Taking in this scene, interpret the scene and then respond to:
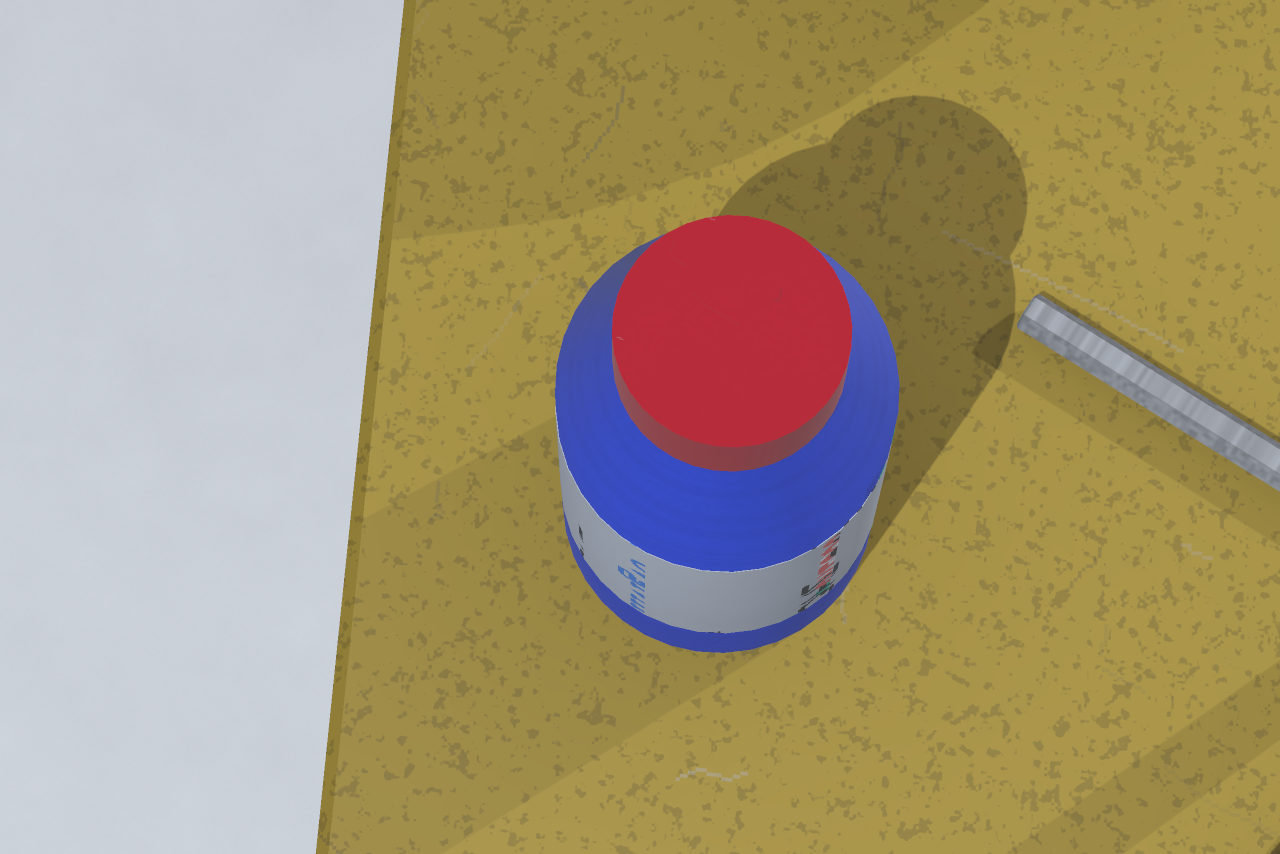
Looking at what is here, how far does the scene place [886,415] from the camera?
57.1cm

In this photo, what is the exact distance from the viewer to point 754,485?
0.559m

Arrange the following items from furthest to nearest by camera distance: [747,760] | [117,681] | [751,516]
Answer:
1. [117,681]
2. [747,760]
3. [751,516]

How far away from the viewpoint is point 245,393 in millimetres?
1479

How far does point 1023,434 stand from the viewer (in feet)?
2.103

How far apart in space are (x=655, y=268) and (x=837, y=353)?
0.083ft

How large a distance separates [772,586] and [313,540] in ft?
2.899

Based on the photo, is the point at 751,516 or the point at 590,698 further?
the point at 590,698

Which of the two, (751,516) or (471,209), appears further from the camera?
(471,209)

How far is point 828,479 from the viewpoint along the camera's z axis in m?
0.565

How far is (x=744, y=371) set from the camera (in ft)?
1.791

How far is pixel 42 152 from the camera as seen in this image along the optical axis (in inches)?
59.02

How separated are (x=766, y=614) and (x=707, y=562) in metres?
0.038

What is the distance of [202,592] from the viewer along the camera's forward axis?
1.462 metres

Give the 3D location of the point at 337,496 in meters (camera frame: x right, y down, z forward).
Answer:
(-0.101, 0.023, 1.470)

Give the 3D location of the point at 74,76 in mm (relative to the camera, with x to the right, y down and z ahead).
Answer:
(-194, -120, 1506)

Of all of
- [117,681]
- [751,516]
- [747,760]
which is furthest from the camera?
[117,681]

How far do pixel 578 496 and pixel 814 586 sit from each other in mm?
40

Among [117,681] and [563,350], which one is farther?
[117,681]

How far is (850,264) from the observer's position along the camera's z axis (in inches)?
25.48

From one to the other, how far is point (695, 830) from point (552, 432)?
0.062 meters

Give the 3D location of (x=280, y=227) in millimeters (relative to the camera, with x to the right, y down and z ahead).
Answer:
(-122, -68, 1493)
